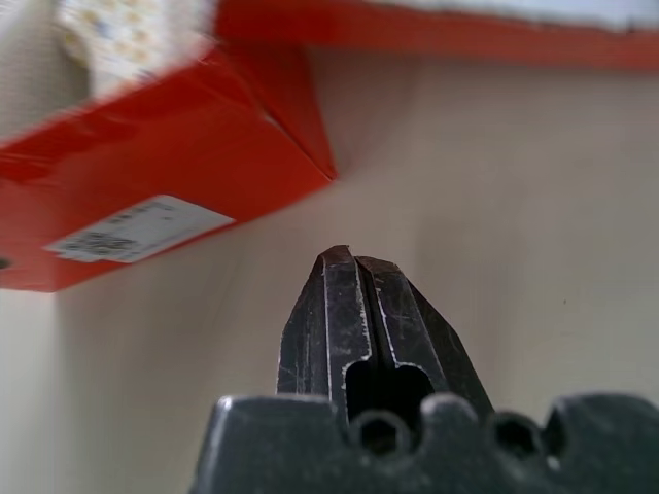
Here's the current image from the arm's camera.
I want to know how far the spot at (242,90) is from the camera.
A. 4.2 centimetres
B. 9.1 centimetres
B. 9.1 centimetres
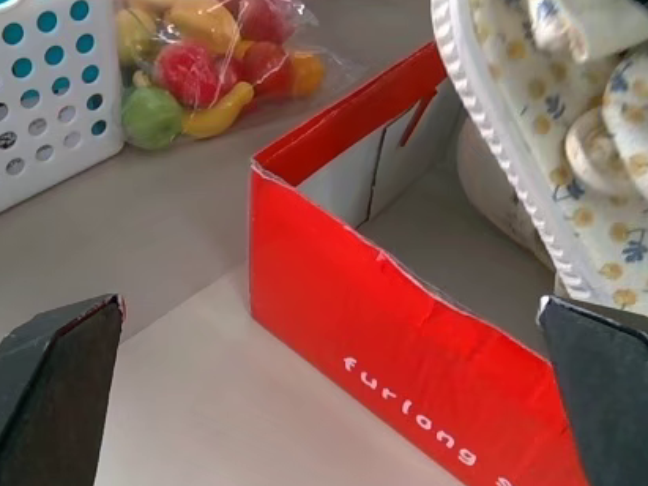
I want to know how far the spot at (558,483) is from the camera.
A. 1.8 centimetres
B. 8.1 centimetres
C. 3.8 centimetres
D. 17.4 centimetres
D. 17.4 centimetres
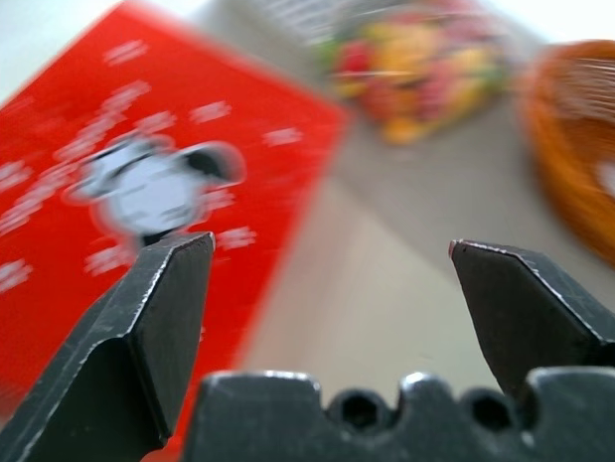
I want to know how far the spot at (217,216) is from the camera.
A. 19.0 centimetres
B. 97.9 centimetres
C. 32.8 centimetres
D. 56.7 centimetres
A. 19.0 centimetres
